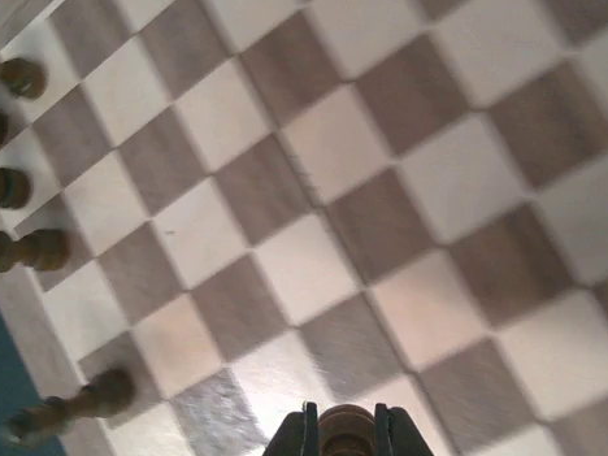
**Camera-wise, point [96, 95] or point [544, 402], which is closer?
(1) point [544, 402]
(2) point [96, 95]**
(1) point [544, 402]

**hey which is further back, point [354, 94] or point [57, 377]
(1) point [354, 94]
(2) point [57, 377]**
(2) point [57, 377]

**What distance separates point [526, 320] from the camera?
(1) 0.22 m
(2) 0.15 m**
(2) 0.15 m

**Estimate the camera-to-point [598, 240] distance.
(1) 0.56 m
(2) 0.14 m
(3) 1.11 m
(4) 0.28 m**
(2) 0.14 m

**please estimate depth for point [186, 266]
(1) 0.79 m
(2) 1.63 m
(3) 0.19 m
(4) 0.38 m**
(3) 0.19 m

